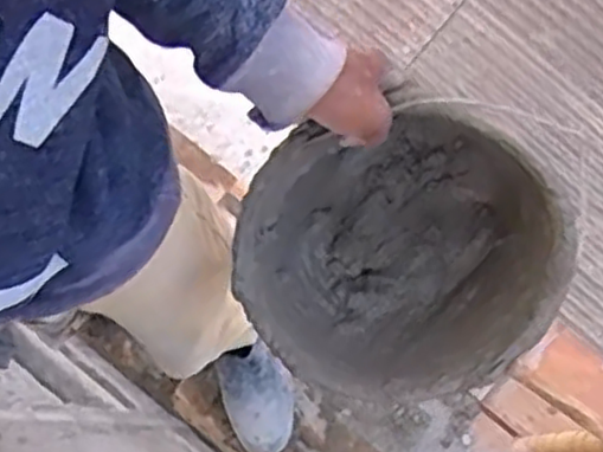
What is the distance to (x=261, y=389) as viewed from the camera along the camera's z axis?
1.283 meters

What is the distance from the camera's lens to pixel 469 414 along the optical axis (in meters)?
1.308

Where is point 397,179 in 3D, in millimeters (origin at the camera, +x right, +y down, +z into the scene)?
(84, -41, 750)

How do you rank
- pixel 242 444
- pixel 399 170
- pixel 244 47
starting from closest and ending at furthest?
1. pixel 244 47
2. pixel 399 170
3. pixel 242 444

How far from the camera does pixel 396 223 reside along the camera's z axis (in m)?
0.768

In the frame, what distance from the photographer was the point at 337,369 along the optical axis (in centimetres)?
68.7

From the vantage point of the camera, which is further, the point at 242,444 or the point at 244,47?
the point at 242,444

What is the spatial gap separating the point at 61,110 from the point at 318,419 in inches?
40.08

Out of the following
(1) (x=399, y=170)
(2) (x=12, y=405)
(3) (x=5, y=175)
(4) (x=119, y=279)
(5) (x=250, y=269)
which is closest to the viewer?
(3) (x=5, y=175)

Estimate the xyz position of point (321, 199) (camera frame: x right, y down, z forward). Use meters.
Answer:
(0.018, -0.023, 0.751)

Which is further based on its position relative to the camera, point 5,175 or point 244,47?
point 244,47

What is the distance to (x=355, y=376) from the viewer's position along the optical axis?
0.681 metres

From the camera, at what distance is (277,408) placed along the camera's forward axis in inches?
50.97

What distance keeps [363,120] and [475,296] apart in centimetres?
22.4

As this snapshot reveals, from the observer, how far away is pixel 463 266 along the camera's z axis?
0.788m

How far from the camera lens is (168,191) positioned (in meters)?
0.589

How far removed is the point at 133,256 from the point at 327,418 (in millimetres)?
793

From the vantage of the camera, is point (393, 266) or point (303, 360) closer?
point (303, 360)

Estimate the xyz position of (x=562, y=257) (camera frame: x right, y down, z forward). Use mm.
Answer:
(189, 23, 619)

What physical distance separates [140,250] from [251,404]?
71.9 centimetres

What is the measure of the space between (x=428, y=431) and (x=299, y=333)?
695 mm

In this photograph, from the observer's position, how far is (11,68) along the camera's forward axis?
1.086ft

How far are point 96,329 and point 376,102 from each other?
89.7cm
